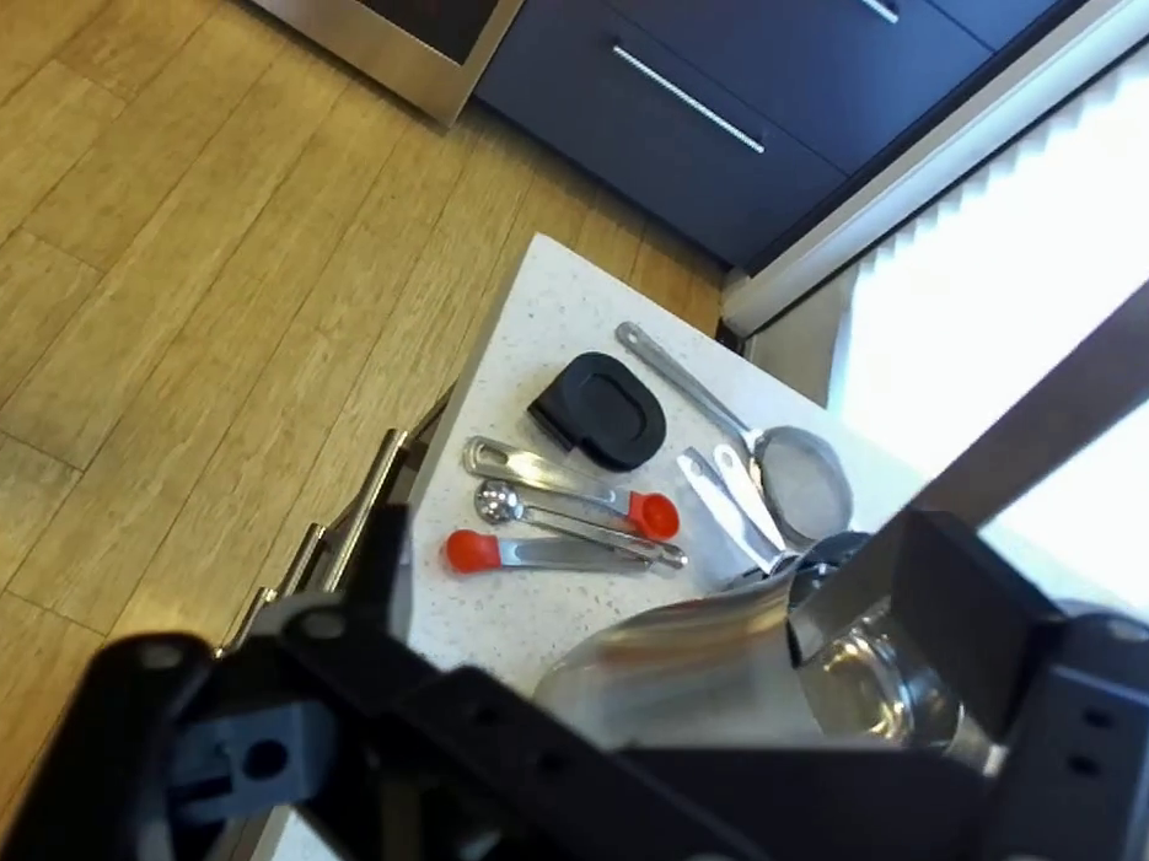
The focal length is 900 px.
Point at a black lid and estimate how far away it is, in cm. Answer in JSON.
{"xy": [595, 409], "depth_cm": 45.0}
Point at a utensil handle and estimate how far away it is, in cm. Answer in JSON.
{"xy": [644, 348], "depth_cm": 49.6}
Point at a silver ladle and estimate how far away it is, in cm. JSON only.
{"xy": [503, 507], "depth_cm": 41.2}
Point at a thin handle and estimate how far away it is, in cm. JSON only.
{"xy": [617, 47], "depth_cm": 158.4}
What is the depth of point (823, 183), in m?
1.695
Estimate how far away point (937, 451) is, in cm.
119.6
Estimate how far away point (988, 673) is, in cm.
13.2
